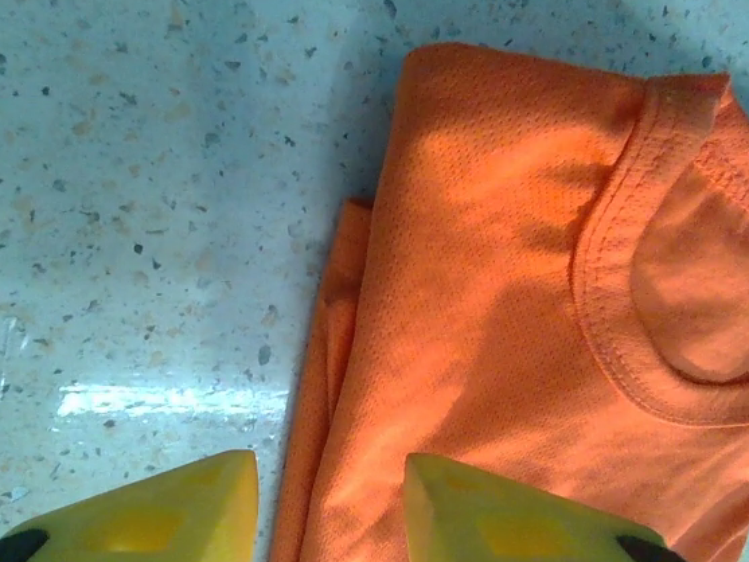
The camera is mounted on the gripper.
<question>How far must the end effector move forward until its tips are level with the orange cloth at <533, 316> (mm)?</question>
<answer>Estimated 54 mm.</answer>
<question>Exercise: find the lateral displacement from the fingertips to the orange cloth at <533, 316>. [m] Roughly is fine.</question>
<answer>Approximately 0.05 m right.</answer>
